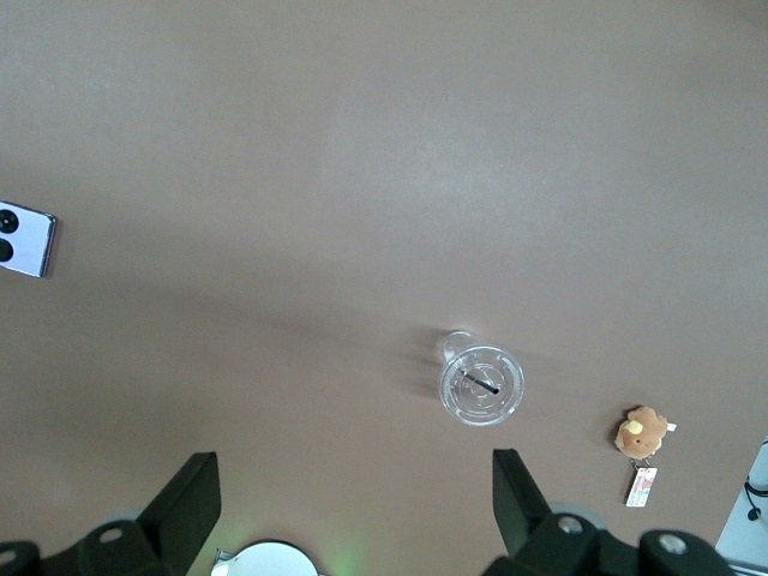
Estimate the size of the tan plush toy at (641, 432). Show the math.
True size ≈ 7.5 cm
Opposite edges: (627, 455), (655, 413)
Apparent size = √((655 − 627)² + (455 − 413)²) = 50 px
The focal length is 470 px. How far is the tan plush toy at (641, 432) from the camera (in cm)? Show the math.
Distance from the camera = focal length × true size ÷ apparent size = 470 × 7.5 ÷ 50 = 70.5 cm
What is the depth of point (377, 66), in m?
0.60
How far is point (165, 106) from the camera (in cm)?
60.4
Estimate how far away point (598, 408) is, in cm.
70.0
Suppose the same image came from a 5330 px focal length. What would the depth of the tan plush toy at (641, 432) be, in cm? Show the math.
Distance from the camera = focal length × true size ÷ apparent size = 5330 × 7.5 ÷ 50 = 799.5 cm
